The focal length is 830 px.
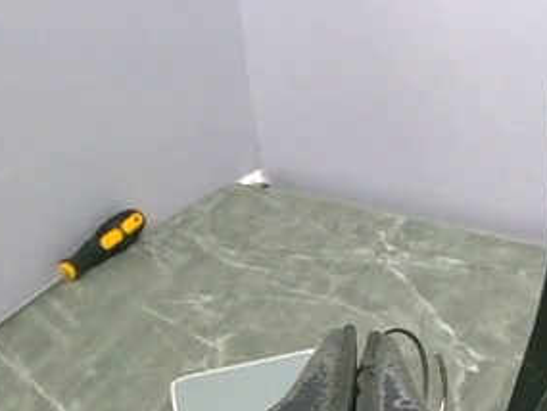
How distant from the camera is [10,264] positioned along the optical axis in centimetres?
73.7

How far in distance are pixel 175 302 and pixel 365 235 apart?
0.625ft

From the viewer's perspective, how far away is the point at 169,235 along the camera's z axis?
83.3 centimetres

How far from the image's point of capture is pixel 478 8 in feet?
2.426

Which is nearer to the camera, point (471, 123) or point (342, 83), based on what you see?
point (471, 123)

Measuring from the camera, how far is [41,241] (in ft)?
2.489

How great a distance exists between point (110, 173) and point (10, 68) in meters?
0.142

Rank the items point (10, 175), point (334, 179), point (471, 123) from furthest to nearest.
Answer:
point (334, 179), point (471, 123), point (10, 175)

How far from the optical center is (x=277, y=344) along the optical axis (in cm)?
64.0

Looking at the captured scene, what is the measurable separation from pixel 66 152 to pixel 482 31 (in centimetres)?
38.7

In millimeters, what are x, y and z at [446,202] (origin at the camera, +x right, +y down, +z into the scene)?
(180, -3, 843)

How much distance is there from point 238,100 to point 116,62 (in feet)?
0.582

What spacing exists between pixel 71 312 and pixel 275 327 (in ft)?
0.587

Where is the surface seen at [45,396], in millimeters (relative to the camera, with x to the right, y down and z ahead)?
(-160, 138, 619)

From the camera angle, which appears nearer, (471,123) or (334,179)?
(471,123)

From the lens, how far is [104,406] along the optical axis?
59.9 centimetres

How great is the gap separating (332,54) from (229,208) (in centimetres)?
19.0

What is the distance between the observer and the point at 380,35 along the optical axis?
814 mm

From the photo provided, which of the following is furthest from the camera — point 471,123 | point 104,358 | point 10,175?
point 471,123

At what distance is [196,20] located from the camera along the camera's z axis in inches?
33.87

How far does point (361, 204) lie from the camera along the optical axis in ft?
2.999

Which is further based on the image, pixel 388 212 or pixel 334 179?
pixel 334 179

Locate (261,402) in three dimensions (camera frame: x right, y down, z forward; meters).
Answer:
(-0.006, 0.129, 0.545)
